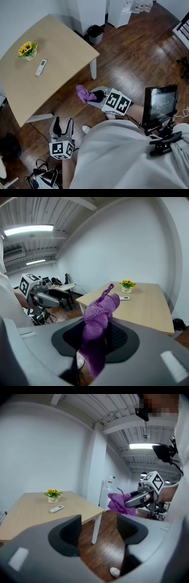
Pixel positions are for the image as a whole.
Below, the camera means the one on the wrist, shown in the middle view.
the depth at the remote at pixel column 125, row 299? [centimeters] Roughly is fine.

approximately 56 centimeters

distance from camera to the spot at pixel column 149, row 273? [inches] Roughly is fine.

approximately 31 inches

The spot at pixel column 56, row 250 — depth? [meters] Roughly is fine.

approximately 2.86 meters

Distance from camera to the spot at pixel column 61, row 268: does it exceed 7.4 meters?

no

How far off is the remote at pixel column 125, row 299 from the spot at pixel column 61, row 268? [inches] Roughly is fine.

approximately 149 inches

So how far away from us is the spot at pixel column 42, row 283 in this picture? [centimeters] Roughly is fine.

approximately 20 centimeters

